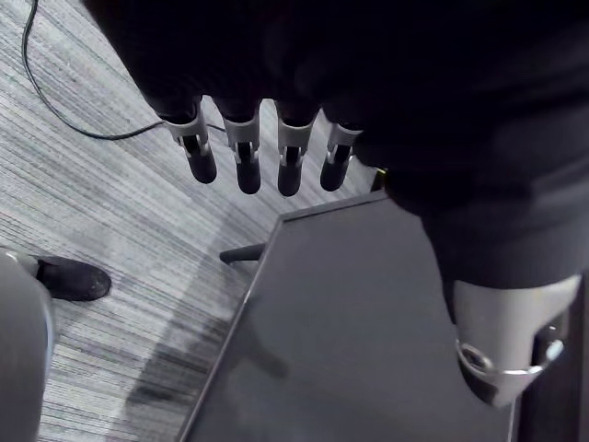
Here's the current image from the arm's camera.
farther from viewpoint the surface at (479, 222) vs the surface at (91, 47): The surface at (91, 47).
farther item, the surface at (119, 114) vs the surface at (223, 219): The surface at (223, 219).
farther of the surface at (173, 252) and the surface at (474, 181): The surface at (173, 252).
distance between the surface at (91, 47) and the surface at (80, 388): 64 cm.
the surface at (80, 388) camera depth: 48 cm.
